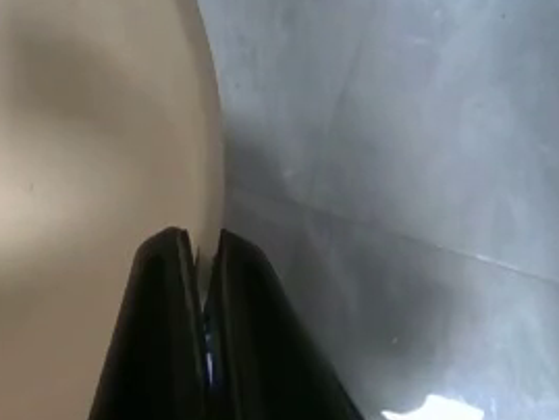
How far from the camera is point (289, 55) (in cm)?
73.0

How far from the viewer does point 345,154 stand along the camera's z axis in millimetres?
746

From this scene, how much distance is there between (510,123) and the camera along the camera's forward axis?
2.407ft

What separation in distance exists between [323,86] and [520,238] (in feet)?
0.837

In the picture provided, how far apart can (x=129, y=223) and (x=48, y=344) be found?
1.60 inches

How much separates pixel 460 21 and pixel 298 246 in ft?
0.895

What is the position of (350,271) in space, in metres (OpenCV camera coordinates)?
(0.074, 0.069, 0.766)

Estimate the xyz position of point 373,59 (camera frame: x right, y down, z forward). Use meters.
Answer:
(0.090, -0.150, 0.727)

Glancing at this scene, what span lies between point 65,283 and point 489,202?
628 mm

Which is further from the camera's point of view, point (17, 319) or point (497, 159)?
point (497, 159)

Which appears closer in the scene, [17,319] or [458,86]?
[17,319]

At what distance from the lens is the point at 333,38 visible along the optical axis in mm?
726

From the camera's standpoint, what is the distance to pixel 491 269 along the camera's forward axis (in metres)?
0.757

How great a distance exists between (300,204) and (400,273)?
0.130m

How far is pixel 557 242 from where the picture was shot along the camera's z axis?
0.749 meters

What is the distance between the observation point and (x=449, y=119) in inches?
28.95

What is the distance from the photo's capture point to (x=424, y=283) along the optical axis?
763mm

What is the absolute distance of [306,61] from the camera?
0.730 metres

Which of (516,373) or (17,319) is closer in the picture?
(17,319)

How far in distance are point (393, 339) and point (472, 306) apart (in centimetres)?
8.8

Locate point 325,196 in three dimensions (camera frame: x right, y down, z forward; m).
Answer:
(0.046, -0.013, 0.754)
